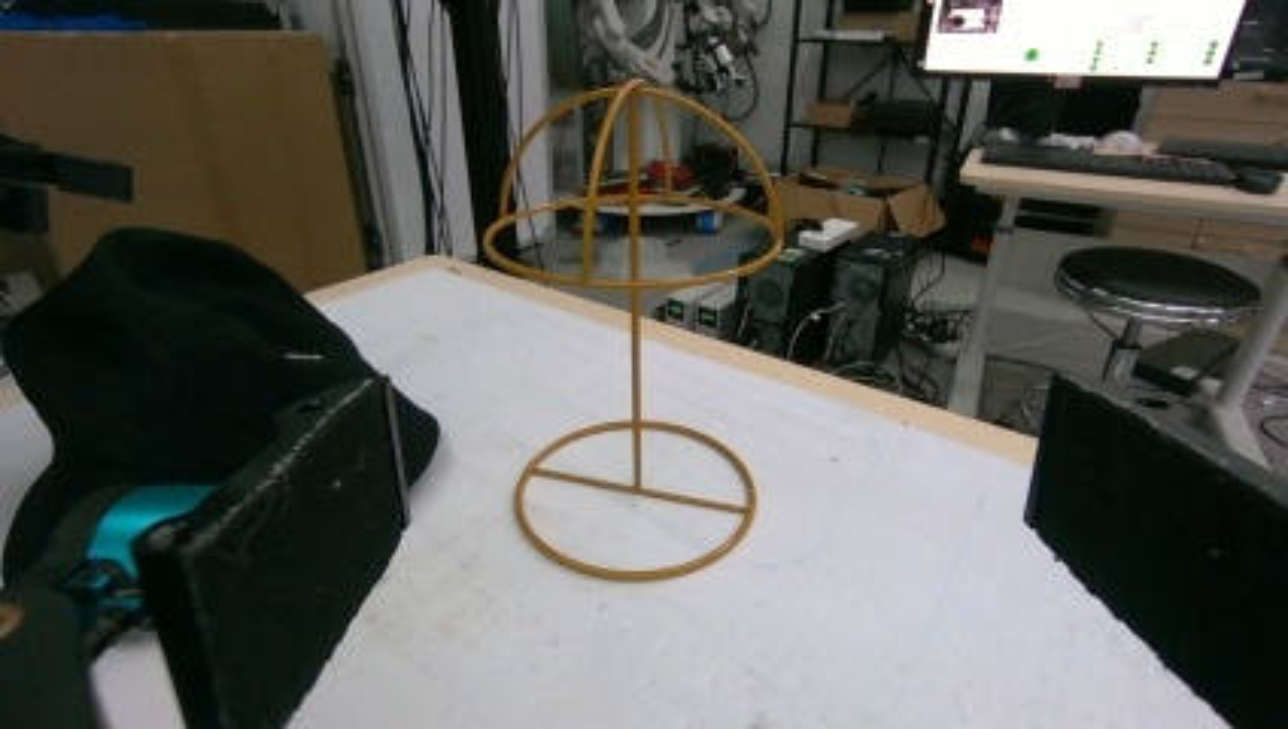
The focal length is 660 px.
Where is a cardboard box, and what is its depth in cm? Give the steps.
Location: (888, 205)
Edges: (775, 190), (941, 210)
Apparent size = sqrt((941 - 775)^2 + (210 - 190)^2) = 167 px
Actual size ≈ 65.7 cm
Depth = focal length * actual size / apparent size = 660 * 65.7 / 167 = 259.7 cm
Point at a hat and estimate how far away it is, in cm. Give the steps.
Location: (162, 353)
Edges: (59, 284), (195, 482)
Apparent size = sqrt((195 - 59)^2 + (482 - 284)^2) = 240 px
Actual size ≈ 12.2 cm
Depth = focal length * actual size / apparent size = 660 * 12.2 / 240 = 33.5 cm
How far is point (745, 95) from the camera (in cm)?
340.3
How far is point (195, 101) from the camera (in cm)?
151.0
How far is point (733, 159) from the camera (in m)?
3.428
